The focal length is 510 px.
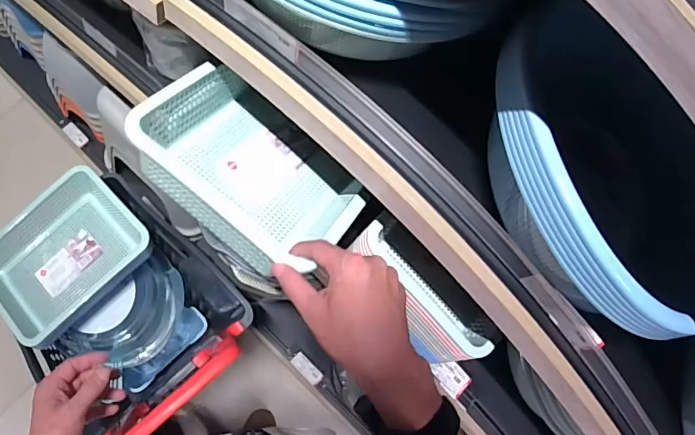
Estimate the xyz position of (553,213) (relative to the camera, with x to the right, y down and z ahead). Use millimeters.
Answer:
(145, -6, 336)

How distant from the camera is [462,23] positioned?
16.41 inches

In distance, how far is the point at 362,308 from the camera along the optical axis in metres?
0.40

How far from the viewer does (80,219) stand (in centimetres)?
95.7

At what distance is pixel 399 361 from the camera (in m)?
0.39

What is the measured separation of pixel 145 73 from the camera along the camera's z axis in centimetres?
79.2

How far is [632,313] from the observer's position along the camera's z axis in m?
0.33

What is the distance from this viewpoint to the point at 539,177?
34.0 cm

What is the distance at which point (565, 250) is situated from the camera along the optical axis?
34.0 cm

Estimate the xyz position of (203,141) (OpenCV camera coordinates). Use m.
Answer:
(-0.166, -0.091, 0.578)

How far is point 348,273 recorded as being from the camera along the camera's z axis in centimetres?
40.9
